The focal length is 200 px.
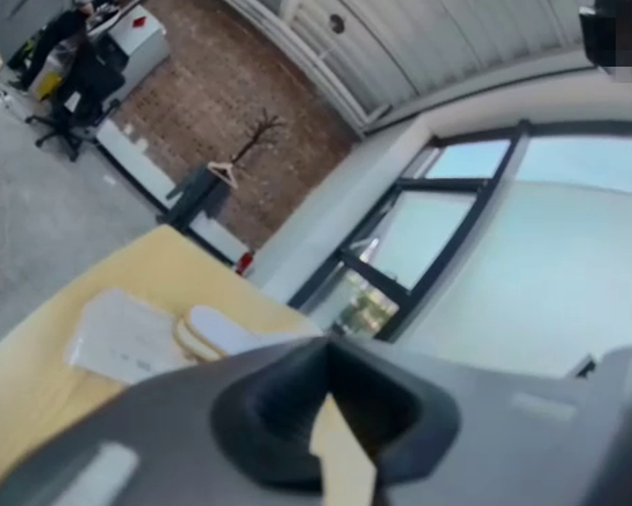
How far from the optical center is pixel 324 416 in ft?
1.051

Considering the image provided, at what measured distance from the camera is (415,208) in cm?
153.9

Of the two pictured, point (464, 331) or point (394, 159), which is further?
point (394, 159)

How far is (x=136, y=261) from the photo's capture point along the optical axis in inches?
11.59

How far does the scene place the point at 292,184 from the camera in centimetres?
256.5

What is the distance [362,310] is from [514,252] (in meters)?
1.023

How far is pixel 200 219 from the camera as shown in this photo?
2333mm

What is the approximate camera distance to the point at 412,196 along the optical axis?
1648 mm

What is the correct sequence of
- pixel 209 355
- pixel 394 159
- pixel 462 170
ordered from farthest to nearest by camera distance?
pixel 394 159
pixel 462 170
pixel 209 355

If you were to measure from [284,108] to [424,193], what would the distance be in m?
2.034

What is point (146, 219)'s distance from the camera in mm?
1760

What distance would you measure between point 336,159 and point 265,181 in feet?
3.329

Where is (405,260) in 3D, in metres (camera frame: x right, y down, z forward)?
(0.614, 0.057, 1.330)

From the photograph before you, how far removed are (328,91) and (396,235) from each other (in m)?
2.159

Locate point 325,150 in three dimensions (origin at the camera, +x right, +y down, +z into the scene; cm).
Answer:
(12.1, -138.9, 255.9)

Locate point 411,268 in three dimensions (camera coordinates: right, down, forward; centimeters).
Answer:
(61.5, 10.8, 124.9)

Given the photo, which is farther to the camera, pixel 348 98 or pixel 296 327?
pixel 348 98

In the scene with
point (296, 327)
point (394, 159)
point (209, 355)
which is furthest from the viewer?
point (394, 159)

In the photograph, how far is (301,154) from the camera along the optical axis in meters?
2.483

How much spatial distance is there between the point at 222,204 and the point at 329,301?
68.47 inches

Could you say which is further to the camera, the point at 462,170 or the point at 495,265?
the point at 462,170

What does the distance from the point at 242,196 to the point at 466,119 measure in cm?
253.7

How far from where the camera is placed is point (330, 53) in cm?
194.3
